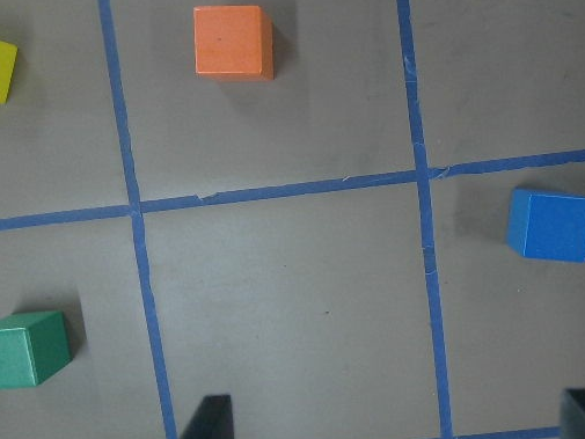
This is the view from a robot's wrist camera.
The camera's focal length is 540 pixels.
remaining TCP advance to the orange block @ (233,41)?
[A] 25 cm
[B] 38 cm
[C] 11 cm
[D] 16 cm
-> [A]
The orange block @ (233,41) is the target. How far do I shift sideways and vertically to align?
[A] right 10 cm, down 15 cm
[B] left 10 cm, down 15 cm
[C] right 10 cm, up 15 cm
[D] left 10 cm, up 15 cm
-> [D]
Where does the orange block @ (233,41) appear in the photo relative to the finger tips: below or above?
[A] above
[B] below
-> [A]
